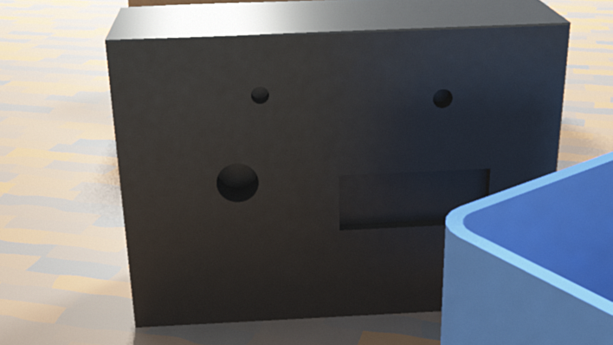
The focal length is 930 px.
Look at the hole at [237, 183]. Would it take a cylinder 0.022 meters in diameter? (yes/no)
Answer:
No
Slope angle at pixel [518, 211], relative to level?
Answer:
90°
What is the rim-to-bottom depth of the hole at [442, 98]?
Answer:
0.005 meters
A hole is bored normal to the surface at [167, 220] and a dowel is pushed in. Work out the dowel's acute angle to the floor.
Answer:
0°
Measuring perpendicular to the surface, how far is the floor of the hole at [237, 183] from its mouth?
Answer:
0.010 meters
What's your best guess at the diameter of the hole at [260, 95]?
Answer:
0.005 meters
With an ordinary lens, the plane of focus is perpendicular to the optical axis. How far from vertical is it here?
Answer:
23°
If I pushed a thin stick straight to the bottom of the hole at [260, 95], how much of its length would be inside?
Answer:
0.005 meters
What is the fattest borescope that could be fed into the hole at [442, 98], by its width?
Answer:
0.005 meters
